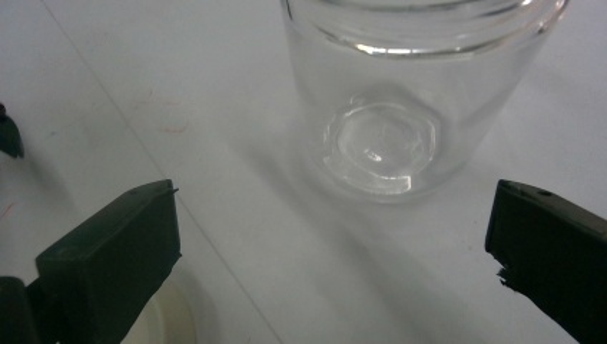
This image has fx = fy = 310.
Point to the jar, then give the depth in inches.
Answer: (400, 92), 7.5in
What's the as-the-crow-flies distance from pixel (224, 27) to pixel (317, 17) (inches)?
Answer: 2.9in
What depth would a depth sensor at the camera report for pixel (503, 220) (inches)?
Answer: 3.2in
